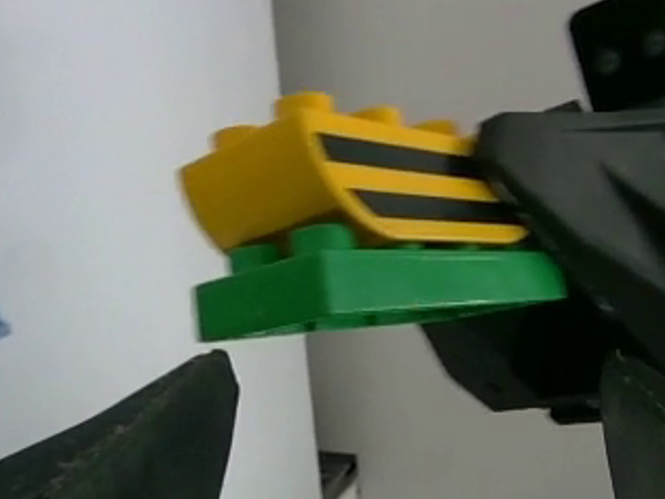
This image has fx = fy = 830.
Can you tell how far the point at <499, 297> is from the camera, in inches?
5.6 in.

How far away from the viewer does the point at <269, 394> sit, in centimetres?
67.6 cm.

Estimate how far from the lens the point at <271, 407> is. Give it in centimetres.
67.6 cm.

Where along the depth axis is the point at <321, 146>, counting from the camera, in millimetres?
121 mm.

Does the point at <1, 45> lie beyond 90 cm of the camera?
No.

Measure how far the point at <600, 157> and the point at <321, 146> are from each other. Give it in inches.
2.8 in.

